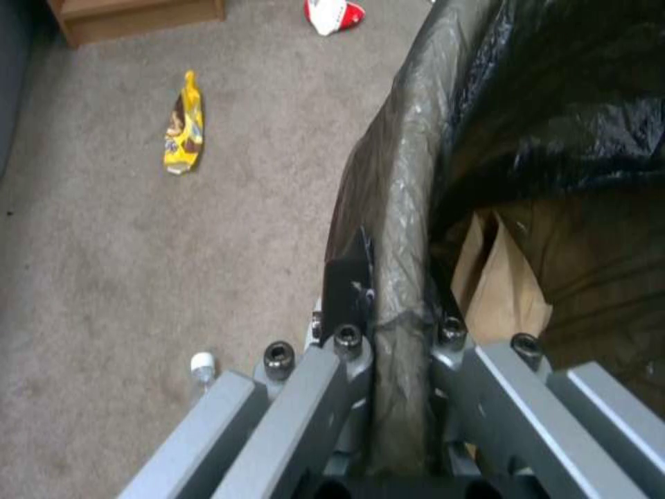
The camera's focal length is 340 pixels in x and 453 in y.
The yellow wrapper is roughly 0.063 m across.
Given the small plastic bottle and the yellow wrapper, the farther one from the lens is the yellow wrapper.
